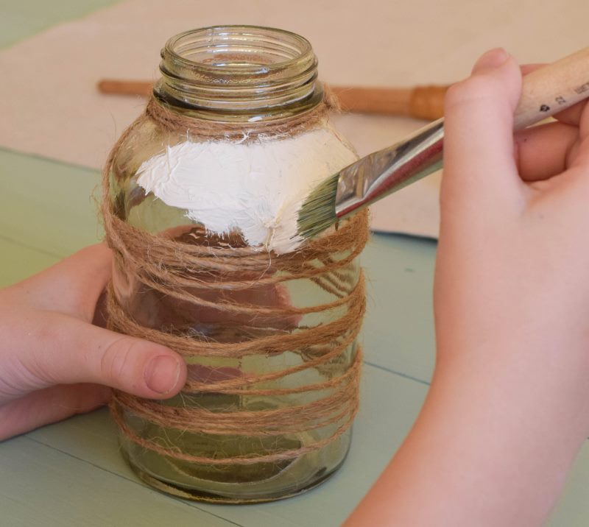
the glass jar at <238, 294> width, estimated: 93 mm.
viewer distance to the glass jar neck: 479 mm.
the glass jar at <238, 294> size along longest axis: 177 mm.
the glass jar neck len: 56 mm.
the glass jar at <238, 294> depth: 510 mm.
